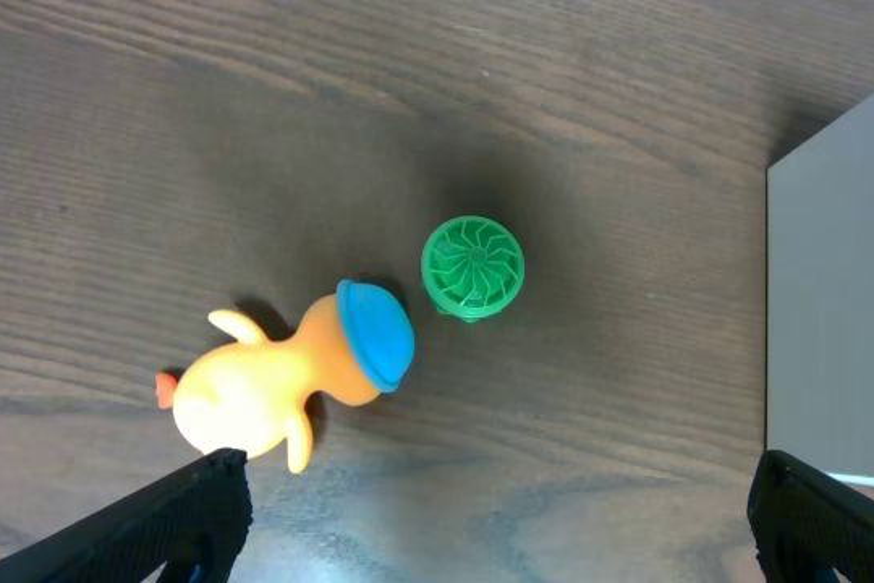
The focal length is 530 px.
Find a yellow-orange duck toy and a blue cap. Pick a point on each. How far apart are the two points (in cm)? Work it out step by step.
Yellow-orange duck toy: at (238, 395), depth: about 21.0 cm
Blue cap: at (379, 331), depth: about 22.9 cm
Offset in the image plane: about 5.8 cm
Depth offset = 22.9 - 21.0 = 1.9 cm
Distance = sqrt(offset in the image plane^2 + depth offset^2) = sqrt(5.8^2 + 1.9^2) = 6.1 cm
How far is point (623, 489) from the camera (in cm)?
27.2
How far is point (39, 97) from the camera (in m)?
0.272
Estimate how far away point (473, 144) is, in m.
0.306
